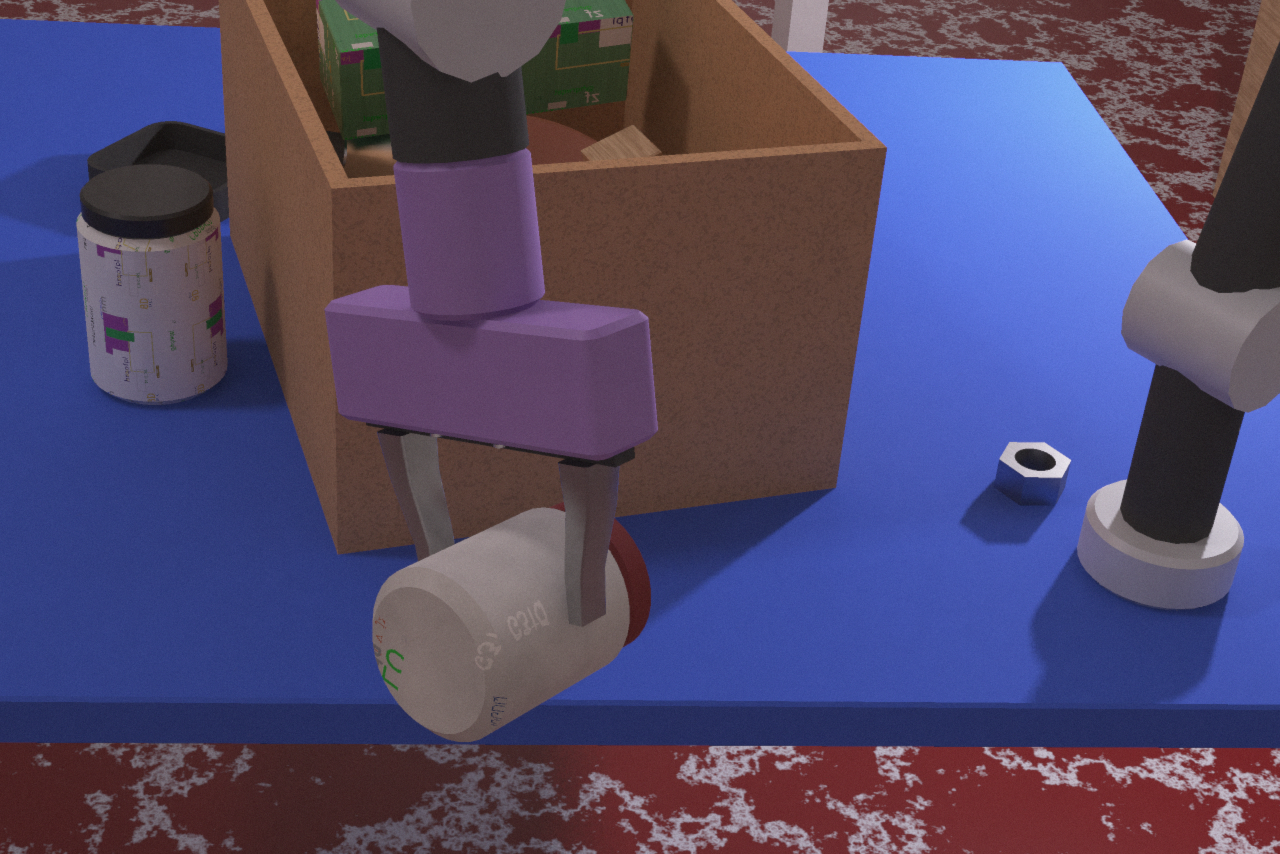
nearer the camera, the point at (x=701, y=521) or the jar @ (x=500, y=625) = jar @ (x=500, y=625)
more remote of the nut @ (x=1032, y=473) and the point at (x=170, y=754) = point at (x=170, y=754)
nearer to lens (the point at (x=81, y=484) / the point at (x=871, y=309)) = point at (x=81, y=484)
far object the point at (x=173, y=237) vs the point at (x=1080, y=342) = point at (x=1080, y=342)
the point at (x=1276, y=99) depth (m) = 0.937
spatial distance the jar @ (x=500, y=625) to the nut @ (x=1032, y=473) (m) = 0.499
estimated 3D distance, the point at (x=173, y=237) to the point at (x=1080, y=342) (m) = 0.615
